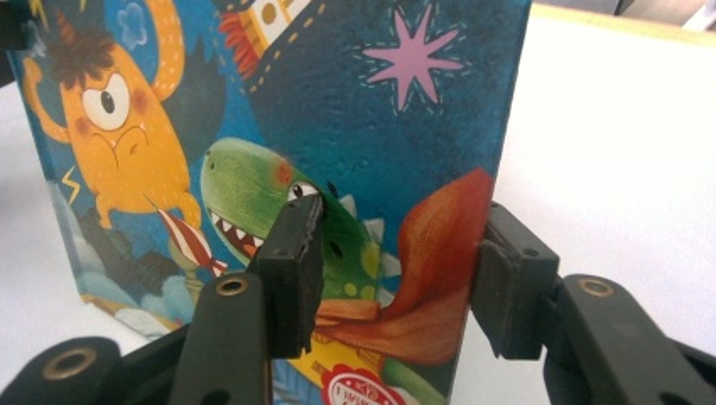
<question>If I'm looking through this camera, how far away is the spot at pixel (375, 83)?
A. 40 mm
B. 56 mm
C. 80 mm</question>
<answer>C.</answer>
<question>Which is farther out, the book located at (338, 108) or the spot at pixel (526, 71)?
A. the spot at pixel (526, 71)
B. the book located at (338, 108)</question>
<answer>A.</answer>
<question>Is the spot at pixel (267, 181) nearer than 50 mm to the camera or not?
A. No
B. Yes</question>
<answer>A.</answer>
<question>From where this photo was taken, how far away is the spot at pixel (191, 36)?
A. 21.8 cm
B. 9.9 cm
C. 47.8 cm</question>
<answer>B.</answer>
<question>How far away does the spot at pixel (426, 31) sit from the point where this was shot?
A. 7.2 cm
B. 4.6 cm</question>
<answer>A.</answer>
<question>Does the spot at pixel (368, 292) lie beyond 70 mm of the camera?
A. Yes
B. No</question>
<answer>A.</answer>
